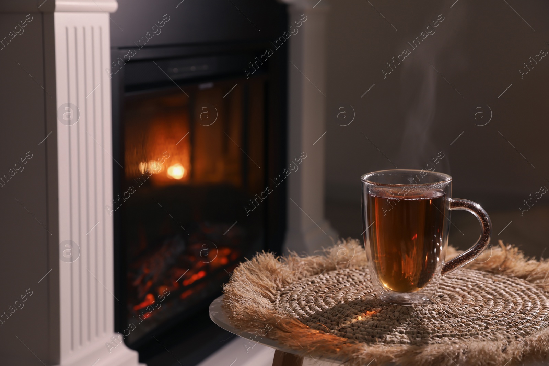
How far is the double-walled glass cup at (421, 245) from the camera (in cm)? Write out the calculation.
Endpoints: (420, 170), (420, 303)
Physical span ≈ 12.4 cm
Span in the image = 303 - 170 = 133 px
Focal length ≈ 1490 px
Distance from the camera = focal length * physical span / span in the image = 1490 * 12.4 / 133 = 138.9 cm
